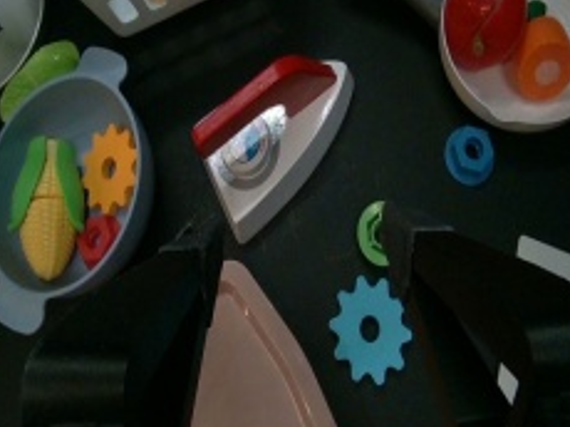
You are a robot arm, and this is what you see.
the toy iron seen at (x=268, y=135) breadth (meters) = 0.075
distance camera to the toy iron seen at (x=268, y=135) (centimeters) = 26.5
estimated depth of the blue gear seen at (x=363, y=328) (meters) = 0.257
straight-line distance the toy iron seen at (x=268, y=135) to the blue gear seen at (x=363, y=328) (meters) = 0.115
